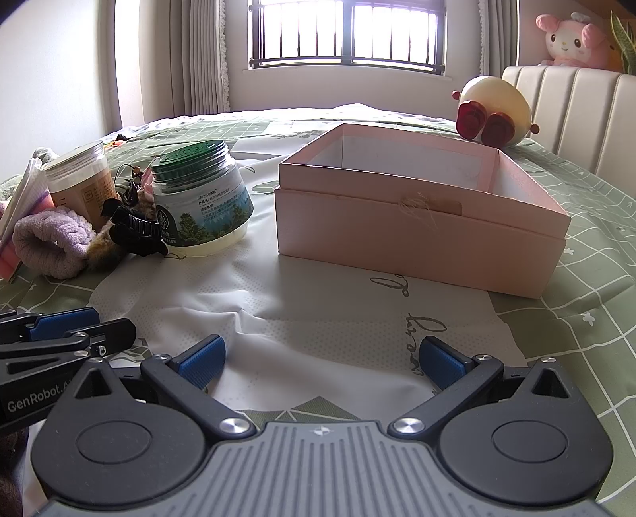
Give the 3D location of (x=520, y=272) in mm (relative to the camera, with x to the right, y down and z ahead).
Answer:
(130, 3, 164)

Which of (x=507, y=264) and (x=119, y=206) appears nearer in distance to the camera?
(x=507, y=264)

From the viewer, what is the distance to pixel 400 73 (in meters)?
1.679

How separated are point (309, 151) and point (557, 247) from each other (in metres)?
0.196

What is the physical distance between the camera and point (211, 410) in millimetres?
60

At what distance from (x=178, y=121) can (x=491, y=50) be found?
1.936 metres

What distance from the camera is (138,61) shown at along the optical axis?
1249 millimetres

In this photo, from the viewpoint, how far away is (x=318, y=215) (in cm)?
18.6

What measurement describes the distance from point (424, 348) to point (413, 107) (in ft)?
6.941

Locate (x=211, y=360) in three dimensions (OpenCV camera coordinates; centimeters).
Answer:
(-4.8, 3.9, 11.5)

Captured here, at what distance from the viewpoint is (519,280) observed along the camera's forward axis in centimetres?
16.8

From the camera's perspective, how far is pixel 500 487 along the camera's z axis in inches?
1.30

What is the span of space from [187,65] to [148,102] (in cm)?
44.0

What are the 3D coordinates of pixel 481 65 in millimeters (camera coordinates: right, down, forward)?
(1058, -1353, 1416)

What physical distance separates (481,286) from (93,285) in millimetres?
294

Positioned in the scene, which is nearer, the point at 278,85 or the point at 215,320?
the point at 215,320

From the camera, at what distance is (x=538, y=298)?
17.0 cm

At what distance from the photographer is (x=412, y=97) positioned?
1.759 metres

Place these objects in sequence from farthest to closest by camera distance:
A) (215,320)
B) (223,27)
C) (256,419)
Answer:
(223,27)
(215,320)
(256,419)

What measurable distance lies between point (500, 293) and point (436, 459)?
0.554 feet

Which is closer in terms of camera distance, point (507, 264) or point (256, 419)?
point (256, 419)

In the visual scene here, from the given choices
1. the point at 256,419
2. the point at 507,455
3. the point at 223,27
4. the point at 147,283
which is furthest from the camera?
the point at 223,27

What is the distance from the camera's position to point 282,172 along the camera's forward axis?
17.7cm
